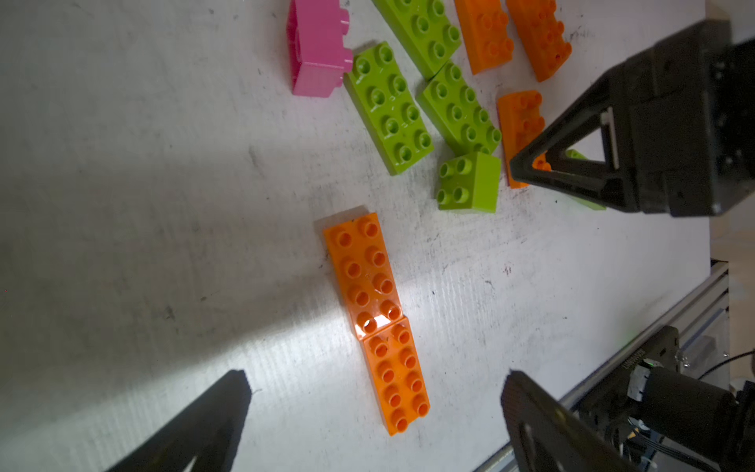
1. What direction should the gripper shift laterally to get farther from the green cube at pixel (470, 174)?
left
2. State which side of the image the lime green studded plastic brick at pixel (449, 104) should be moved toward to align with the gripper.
left
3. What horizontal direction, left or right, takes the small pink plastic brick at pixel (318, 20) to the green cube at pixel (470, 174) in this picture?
right
